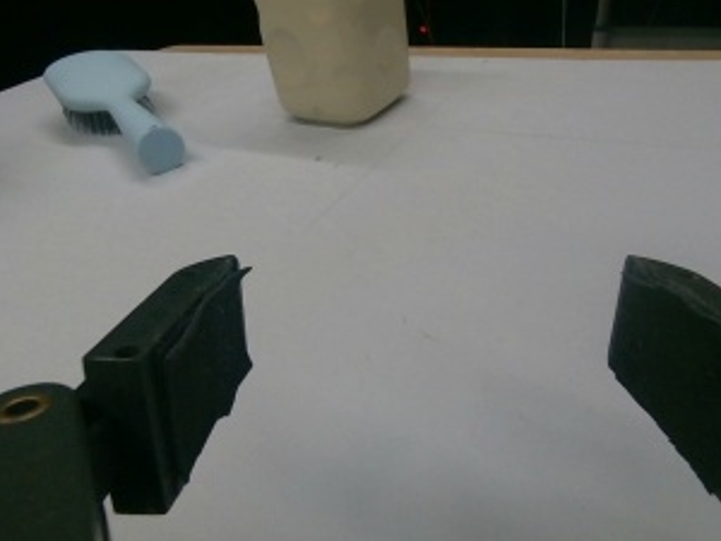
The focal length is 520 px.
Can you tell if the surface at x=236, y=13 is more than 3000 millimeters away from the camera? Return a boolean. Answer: False
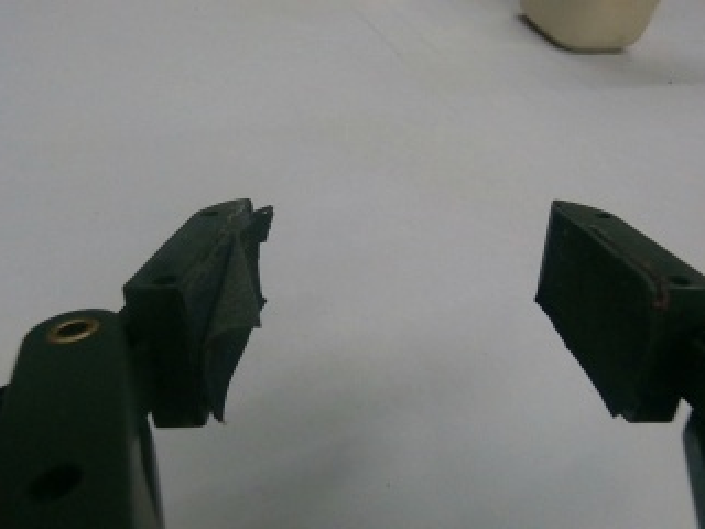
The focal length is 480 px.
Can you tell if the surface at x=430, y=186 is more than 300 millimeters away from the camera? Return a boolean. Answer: False
